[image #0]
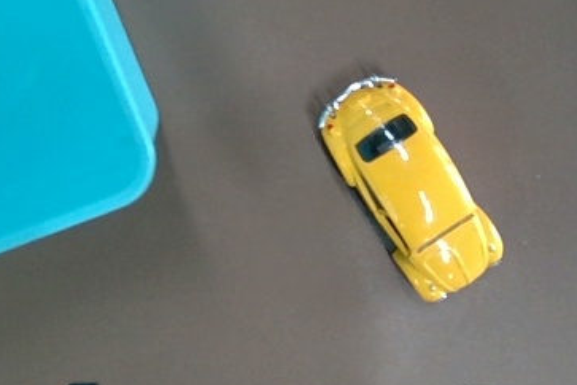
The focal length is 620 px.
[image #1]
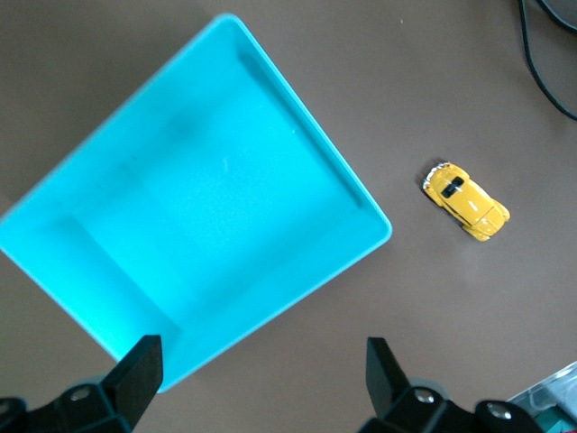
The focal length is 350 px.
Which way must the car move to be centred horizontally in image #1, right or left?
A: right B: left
B
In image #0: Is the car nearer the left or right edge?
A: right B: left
A
